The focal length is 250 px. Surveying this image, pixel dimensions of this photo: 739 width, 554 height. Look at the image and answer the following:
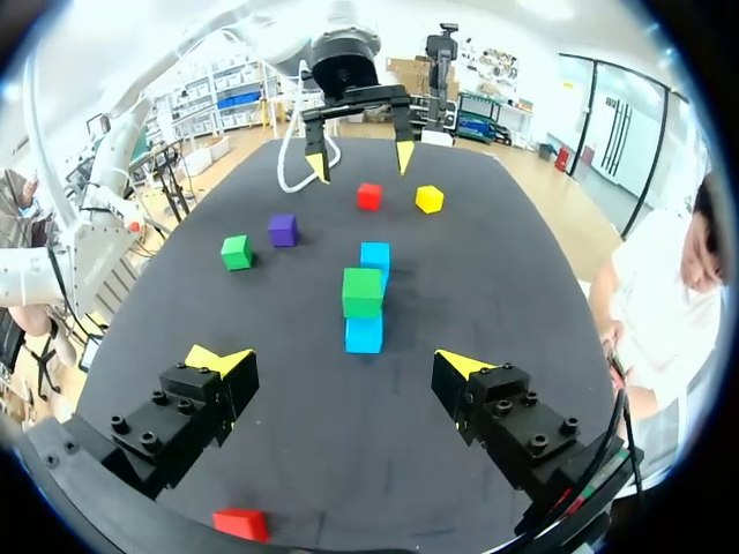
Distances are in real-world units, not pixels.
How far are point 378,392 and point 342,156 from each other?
0.49 meters

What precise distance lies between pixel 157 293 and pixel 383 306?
295mm

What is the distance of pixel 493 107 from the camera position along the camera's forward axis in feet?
9.92

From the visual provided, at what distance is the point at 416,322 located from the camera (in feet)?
0.76

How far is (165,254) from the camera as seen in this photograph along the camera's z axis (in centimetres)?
30.4

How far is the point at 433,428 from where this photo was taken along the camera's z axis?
159 mm

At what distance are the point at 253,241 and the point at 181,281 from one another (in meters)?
0.12

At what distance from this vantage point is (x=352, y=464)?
0.464ft

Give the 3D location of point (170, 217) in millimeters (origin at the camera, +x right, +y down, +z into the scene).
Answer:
(-1677, -465, 1741)

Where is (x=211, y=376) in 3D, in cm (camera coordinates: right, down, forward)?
(-4.6, 3.6, 6.4)

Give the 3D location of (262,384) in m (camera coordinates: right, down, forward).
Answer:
(-0.080, 0.102, 0.186)

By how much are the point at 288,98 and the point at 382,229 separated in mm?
2173

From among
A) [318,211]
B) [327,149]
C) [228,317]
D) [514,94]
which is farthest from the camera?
[514,94]

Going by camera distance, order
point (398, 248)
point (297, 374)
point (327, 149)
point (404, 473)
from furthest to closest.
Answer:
point (327, 149), point (398, 248), point (297, 374), point (404, 473)

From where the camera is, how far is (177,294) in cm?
25.1

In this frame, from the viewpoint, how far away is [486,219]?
35.2 centimetres

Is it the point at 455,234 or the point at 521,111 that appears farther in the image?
the point at 521,111

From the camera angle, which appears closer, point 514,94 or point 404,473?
point 404,473

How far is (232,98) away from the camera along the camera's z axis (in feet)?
10.58

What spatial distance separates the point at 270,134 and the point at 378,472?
4044 mm

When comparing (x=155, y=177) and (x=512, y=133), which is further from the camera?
(x=512, y=133)

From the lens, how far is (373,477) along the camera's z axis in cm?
13.4

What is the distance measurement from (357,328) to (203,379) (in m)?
0.14
